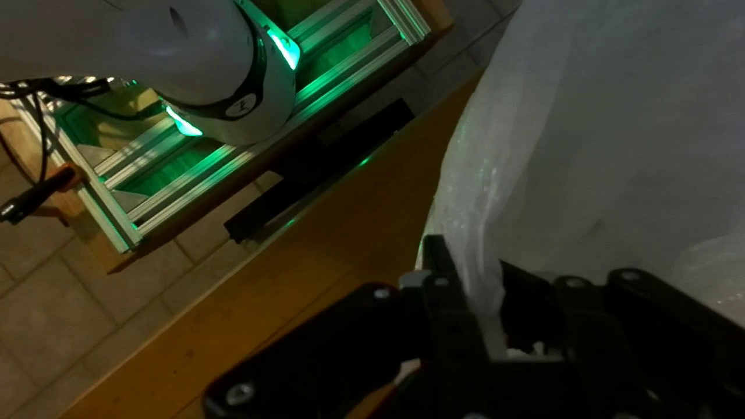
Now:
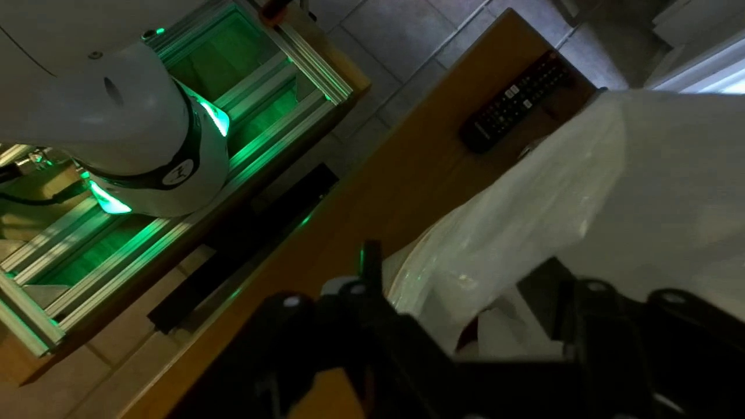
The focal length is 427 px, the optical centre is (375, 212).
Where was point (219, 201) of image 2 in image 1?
[282, 134]
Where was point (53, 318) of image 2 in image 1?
[134, 222]
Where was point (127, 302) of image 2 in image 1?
[197, 216]
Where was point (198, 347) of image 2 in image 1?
[246, 271]
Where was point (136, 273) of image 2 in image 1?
[204, 193]
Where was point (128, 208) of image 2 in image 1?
[199, 132]
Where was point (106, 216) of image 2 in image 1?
[182, 136]
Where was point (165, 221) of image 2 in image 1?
[232, 148]
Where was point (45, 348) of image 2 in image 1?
[126, 247]
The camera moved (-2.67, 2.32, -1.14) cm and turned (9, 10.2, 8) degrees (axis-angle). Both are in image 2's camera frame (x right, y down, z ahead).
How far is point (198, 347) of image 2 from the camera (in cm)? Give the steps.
In image 1: (246, 271)
Lens distortion: small
With the camera's turn undone = (246, 271) rotated by (-9, -10.2, -8) degrees = (166, 374)
Parallax in x = 166 - 198 = -32 px
Pixels from centre = 166 - 375 = -209 px
Depth = (focal length * move right - pixels from centre * move ahead) / parallax = (427 * (-2.67) - (-209) * (-1.14)) / (-32) = (-1140.09 - 238.26) / (-32) = -1378.35 / (-32) = 43.1 cm
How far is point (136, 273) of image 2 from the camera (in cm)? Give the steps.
In image 1: (204, 193)
Lens distortion: small
With the camera's turn undone = (204, 193) rotated by (-9, -10.2, -8) degrees = (109, 294)
Parallax in x = 109 - 136 = -27 px
Pixels from centre = 109 - 375 = -266 px
Depth = (focal length * move right - pixels from centre * move ahead) / parallax = (427 * (-2.67) - (-266) * (-1.14)) / (-27) = (-1140.09 - 303.24) / (-27) = -1443.33 / (-27) = 53.5 cm
